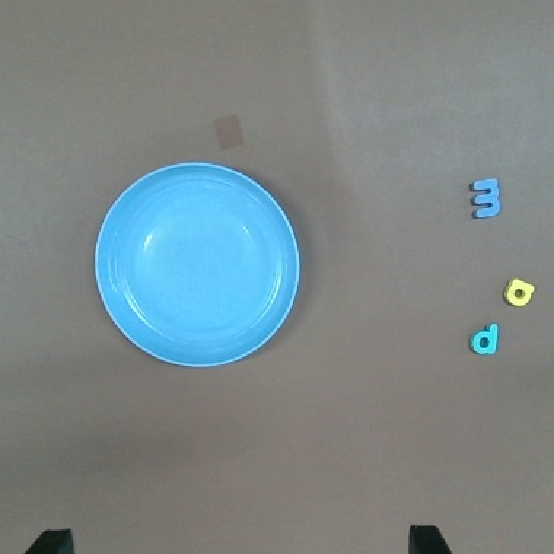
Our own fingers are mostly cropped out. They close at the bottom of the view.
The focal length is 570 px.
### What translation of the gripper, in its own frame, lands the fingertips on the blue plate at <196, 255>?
left by 74 mm, up by 95 mm, forward by 411 mm

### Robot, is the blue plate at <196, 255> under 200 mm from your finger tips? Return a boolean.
false

